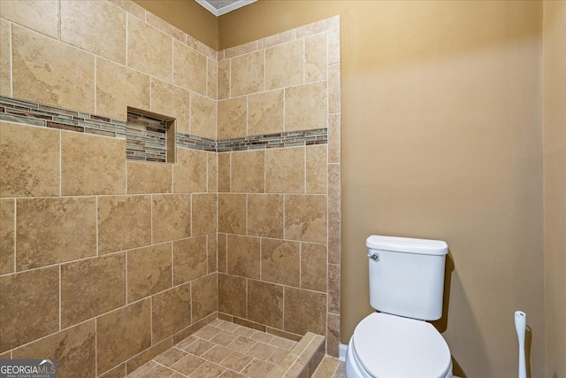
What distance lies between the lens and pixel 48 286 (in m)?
1.23

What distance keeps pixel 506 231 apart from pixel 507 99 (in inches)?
26.2

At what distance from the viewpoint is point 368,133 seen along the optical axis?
164 cm

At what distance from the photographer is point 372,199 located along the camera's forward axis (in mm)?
1630

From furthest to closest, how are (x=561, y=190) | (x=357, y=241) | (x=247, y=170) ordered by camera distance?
(x=247, y=170)
(x=357, y=241)
(x=561, y=190)

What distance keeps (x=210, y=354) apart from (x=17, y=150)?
1496 millimetres

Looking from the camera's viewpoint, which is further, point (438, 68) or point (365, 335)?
point (438, 68)

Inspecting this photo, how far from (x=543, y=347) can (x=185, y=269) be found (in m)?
2.05

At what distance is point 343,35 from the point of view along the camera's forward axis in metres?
1.69

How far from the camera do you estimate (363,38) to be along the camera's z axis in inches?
64.7

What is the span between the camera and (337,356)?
67.1 inches

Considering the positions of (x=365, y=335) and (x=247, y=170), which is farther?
(x=247, y=170)

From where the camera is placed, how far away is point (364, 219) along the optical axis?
1.65 m

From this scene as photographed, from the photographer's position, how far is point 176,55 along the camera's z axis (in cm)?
181

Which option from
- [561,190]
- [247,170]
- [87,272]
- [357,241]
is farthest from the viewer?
[247,170]

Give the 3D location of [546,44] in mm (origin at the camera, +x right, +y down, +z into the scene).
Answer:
(1233, -674, 1251)

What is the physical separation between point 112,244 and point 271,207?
97 centimetres

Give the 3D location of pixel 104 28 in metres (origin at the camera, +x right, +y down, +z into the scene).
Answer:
(-0.95, -0.85, 1.42)

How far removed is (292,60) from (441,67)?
904 millimetres

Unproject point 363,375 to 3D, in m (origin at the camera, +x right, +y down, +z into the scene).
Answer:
(0.30, 0.70, 1.01)

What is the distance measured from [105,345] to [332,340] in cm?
130

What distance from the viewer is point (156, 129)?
5.85 ft
